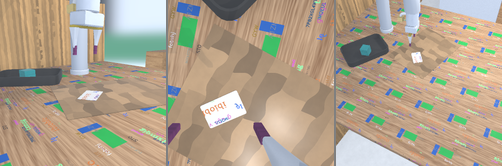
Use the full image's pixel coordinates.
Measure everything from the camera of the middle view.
measured depth of the card at 223,109 ... 9.1 inches
point 279,48 camera depth ... 9.6 inches
range to point 180,17 ... 8.0 inches
depth of point 297,71 ... 9.9 inches
